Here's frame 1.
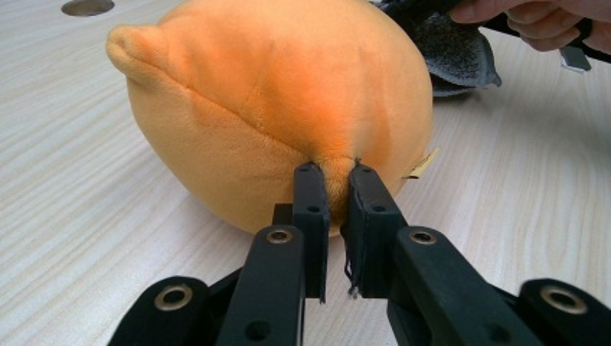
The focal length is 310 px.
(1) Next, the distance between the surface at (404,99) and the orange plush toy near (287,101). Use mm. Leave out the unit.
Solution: 46
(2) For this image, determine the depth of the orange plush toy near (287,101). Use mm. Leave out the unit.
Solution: 100
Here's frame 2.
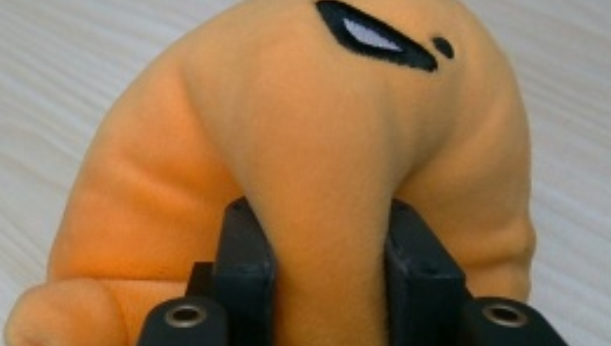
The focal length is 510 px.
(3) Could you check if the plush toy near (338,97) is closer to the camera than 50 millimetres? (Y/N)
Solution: N
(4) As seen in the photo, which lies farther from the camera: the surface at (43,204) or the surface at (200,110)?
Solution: surface at (43,204)
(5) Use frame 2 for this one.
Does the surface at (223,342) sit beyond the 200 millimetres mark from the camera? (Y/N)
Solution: N
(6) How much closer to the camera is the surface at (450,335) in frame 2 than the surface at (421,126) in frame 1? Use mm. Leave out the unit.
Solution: 50
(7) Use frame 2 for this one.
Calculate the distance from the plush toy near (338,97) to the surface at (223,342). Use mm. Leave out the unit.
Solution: 43
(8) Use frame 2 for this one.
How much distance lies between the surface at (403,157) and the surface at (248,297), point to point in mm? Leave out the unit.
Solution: 39
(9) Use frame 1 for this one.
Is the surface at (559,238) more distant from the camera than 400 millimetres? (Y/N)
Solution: N
